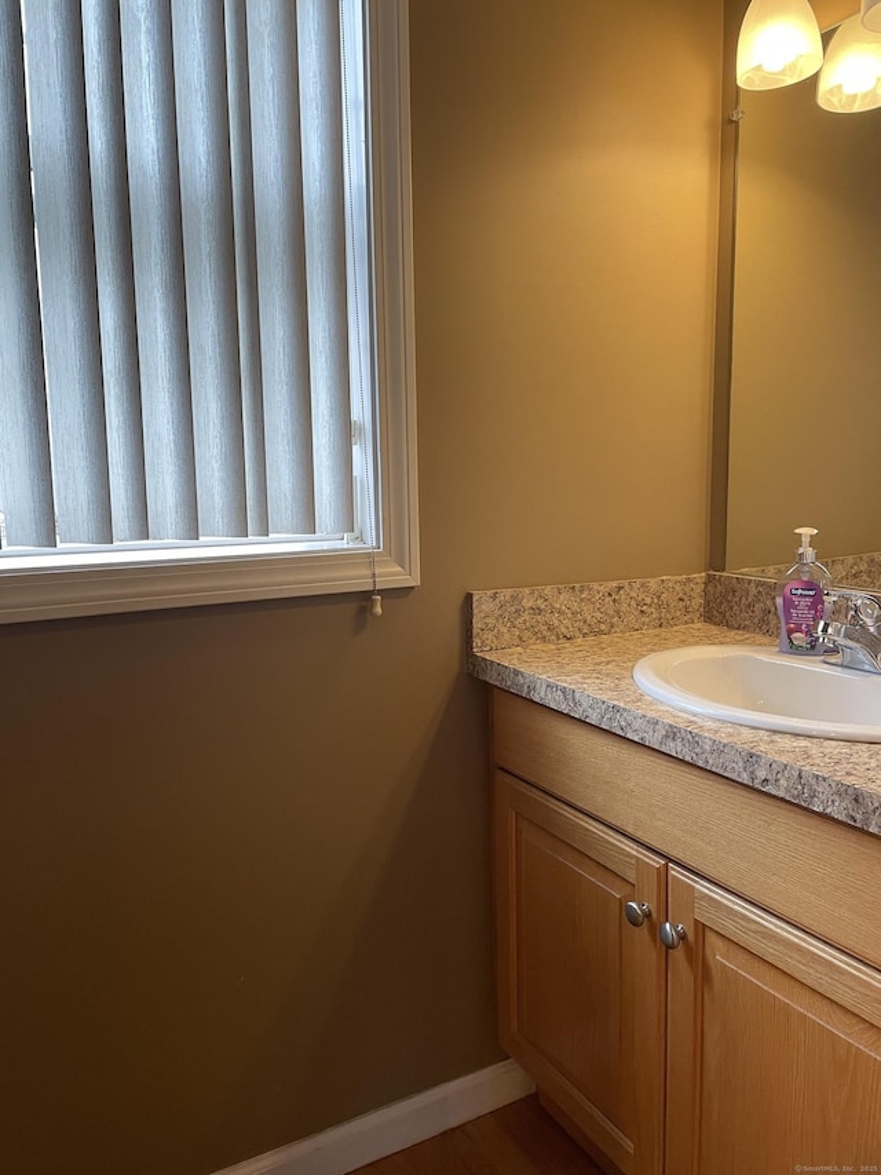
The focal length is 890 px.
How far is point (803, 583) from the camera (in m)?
1.493
